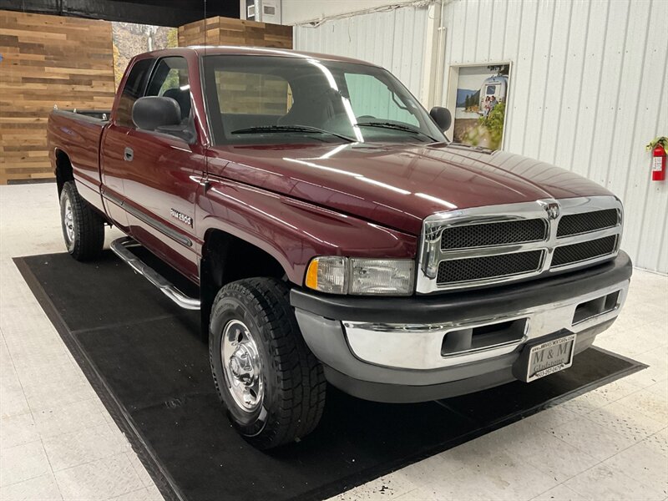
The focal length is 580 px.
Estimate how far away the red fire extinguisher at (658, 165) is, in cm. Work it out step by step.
Edges: (659, 144), (658, 181)
True size ≈ 33.0 cm
Size in the image = √((659 − 658)² + (181 − 144)²) = 37 px
Distance from the camera = focal length × true size ÷ size in the image = 580 × 33.0 ÷ 37 = 517.3 cm
